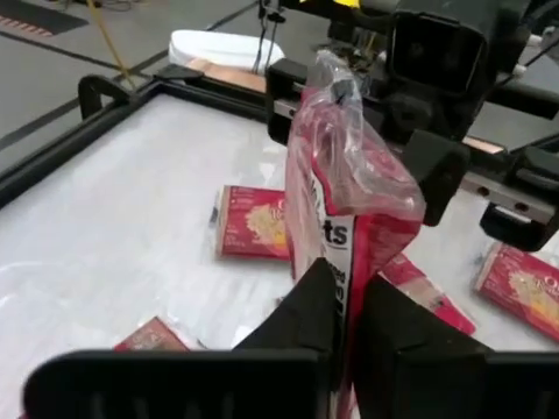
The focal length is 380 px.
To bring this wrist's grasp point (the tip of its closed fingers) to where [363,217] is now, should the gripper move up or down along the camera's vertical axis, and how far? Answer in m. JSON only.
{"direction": "up", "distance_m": 0.019}

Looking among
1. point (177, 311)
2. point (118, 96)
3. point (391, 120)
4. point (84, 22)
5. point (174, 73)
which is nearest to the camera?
point (391, 120)

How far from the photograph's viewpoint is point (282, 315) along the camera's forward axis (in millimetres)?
70

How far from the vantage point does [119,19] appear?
3319 mm

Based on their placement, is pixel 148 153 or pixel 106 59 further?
pixel 106 59

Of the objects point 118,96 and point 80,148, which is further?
point 118,96

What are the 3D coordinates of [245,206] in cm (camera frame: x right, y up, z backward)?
(-3.6, 0.3, -40.3)

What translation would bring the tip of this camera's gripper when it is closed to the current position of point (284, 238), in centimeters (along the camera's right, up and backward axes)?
(-1.1, -0.8, -26.6)

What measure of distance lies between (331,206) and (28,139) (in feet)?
7.09

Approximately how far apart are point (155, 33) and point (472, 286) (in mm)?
3470

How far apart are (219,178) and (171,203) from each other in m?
0.07

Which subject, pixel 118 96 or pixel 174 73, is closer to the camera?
pixel 118 96

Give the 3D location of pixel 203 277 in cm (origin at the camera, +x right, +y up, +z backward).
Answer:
(-6.8, -6.1, -34.3)

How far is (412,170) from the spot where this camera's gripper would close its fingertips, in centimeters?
9.5

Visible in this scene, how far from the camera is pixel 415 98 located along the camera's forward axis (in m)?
0.20

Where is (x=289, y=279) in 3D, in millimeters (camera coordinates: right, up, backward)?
(10, -67, -356)

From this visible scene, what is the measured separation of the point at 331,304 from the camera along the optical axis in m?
0.08

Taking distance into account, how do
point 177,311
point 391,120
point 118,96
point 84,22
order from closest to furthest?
point 391,120 < point 177,311 < point 118,96 < point 84,22

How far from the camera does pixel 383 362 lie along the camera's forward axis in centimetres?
6.3

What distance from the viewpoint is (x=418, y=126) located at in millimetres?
197

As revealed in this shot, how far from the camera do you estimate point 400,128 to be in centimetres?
20.4

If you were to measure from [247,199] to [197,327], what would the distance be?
15.4cm

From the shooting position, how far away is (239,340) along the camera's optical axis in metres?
0.30

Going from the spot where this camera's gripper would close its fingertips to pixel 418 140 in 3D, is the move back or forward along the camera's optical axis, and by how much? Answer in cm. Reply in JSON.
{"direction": "forward", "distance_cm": 7.4}

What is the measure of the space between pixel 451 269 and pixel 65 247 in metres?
0.38

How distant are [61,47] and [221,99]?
106.99 inches

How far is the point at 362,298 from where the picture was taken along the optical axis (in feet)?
0.26
